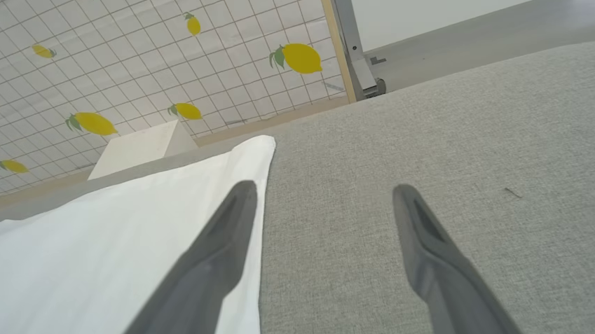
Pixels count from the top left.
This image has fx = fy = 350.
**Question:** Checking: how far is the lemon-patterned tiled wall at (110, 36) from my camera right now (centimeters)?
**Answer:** 75.1

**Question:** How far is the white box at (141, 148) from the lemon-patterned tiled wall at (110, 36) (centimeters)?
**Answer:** 26.5

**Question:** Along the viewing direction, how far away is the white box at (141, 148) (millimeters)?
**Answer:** 866

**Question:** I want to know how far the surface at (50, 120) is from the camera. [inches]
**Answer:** 35.6

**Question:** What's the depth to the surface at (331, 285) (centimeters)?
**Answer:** 22.0

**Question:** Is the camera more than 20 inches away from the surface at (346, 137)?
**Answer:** No.

